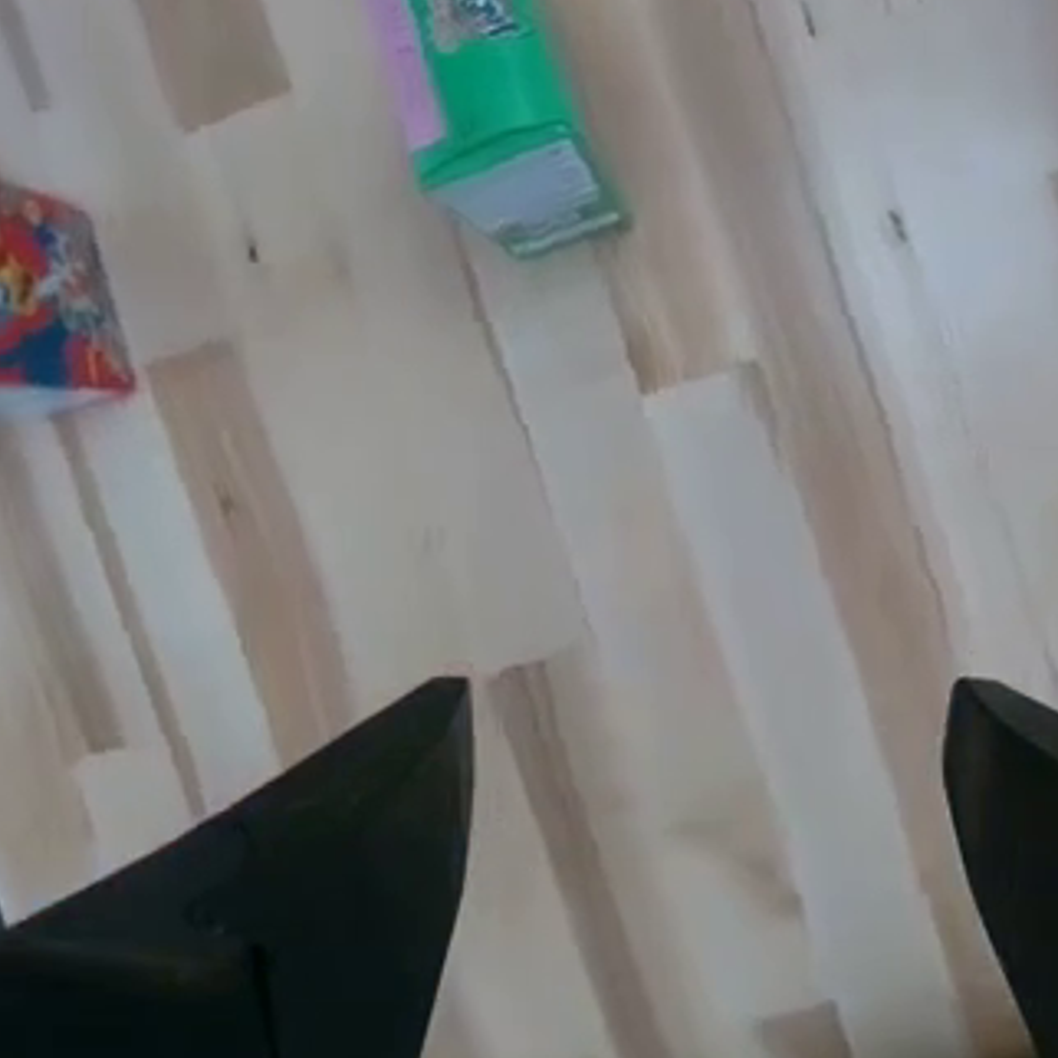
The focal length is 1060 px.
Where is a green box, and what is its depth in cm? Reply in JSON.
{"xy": [497, 142], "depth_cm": 25.9}
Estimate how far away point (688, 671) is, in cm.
39.3
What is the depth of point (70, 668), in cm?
42.3
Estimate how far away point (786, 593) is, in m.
0.386
